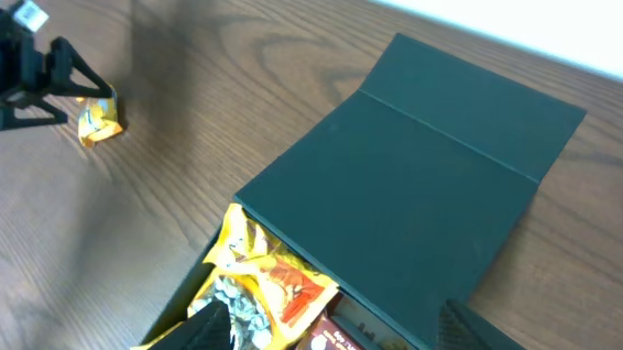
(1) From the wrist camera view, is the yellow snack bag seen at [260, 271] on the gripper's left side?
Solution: yes
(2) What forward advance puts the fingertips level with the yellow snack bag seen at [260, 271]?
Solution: 17 centimetres
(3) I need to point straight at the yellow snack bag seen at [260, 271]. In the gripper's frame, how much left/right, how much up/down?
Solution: 6 centimetres to the left / 11 centimetres down
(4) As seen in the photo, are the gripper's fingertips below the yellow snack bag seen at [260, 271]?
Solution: yes
